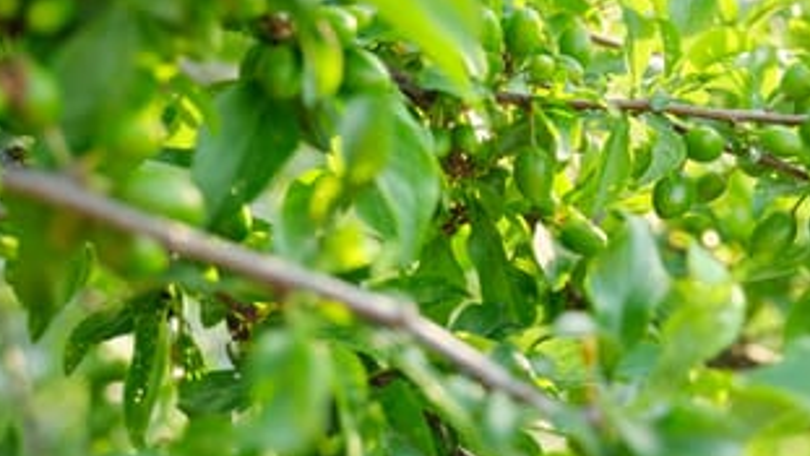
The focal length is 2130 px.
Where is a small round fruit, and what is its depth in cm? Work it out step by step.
Location: (165, 191)
Endpoints: (128, 175), (204, 209)
Size in the image = √((204 - 128)² + (209 - 175)²) = 83 px
Physical size ≈ 2.2 cm
Distance from the camera = focal length × physical size / size in the image = 2130 × 2.2 / 83 = 56.5 cm
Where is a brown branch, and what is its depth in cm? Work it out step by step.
Location: (277, 277)
Endpoints: (6, 168), (558, 407)
Size in the image = √((558 - 6)² + (407 - 168)²) = 602 px
Physical size ≈ 14.7 cm
Distance from the camera = focal length × physical size / size in the image = 2130 × 14.7 / 602 = 52.0 cm
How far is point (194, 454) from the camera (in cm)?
59.6
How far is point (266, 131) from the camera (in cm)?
62.4
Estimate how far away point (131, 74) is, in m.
0.555
